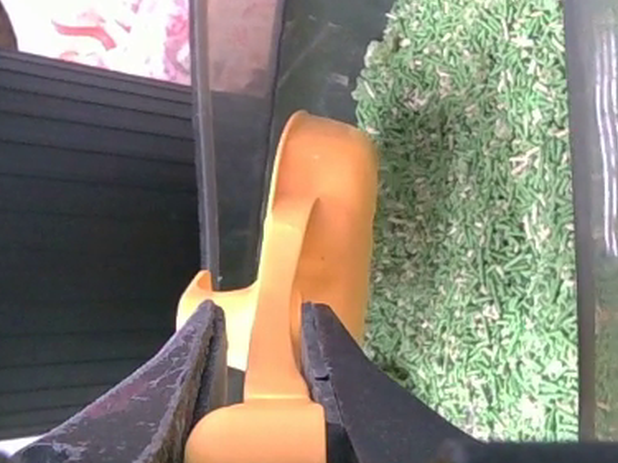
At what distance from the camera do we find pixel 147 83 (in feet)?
1.220

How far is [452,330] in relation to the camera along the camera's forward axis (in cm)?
28.0

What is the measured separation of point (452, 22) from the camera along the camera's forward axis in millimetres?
278

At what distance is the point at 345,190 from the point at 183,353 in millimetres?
107

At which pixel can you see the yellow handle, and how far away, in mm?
(312, 228), 199 mm

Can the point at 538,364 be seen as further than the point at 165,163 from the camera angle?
No

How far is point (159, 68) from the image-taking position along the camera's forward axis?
1.756 feet

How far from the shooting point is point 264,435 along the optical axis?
74 millimetres

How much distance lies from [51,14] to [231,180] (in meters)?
0.466

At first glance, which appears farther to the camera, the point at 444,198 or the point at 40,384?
the point at 40,384

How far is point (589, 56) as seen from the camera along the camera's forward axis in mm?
105

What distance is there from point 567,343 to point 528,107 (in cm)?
7.8

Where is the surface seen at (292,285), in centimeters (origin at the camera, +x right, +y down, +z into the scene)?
(-0.4, 1.4, 18.6)

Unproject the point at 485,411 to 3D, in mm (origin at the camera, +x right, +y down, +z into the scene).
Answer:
(63, 64, 259)

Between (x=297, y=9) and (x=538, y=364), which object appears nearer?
(x=538, y=364)

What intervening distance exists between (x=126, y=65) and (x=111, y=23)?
0.253ft

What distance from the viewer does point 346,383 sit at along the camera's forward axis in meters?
0.098

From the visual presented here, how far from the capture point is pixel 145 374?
0.328 feet
